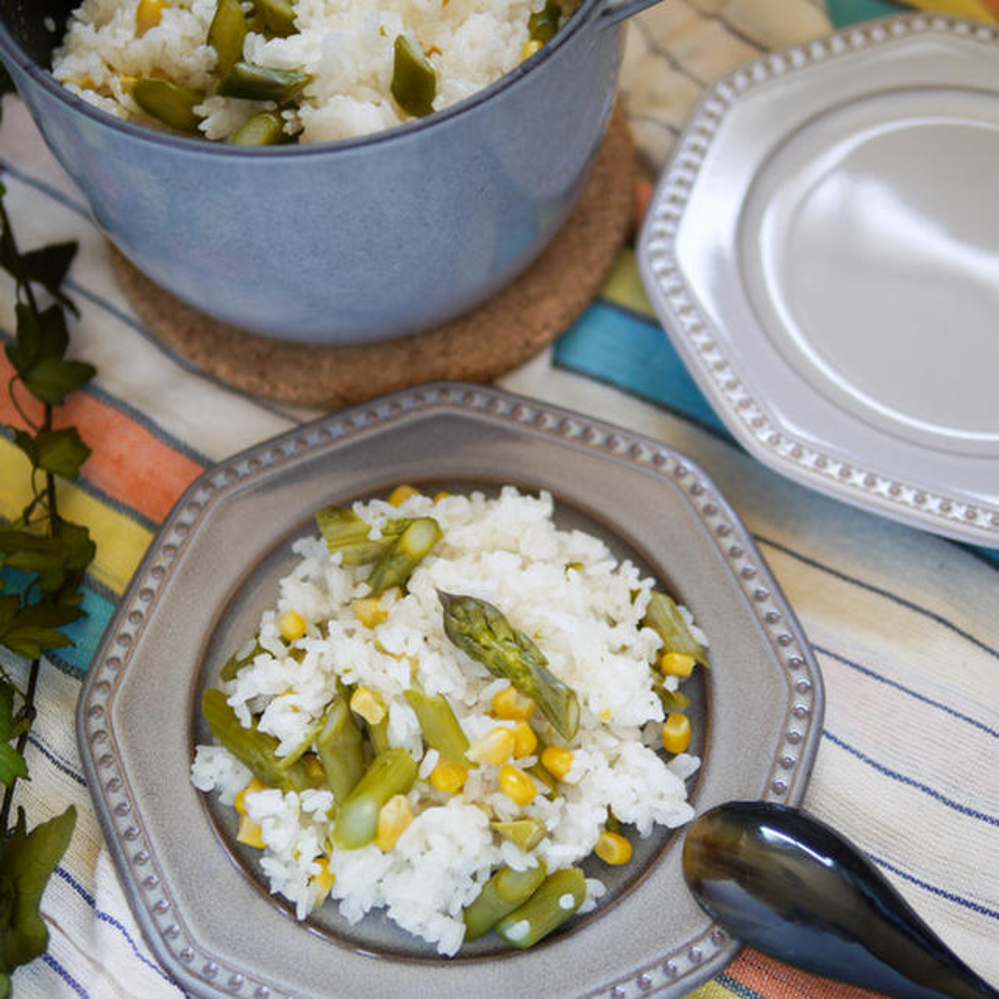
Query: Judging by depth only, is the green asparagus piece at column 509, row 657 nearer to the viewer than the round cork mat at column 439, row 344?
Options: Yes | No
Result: Yes
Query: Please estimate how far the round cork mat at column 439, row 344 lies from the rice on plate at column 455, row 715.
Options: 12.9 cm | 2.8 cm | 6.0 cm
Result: 12.9 cm
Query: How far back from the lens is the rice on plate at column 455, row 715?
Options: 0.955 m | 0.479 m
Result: 0.479 m
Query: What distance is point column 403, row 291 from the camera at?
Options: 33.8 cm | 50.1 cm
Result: 50.1 cm
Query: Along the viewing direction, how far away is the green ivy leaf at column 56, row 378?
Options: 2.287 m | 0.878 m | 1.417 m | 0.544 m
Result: 0.544 m
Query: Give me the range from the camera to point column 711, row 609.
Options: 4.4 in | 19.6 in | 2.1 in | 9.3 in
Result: 19.6 in
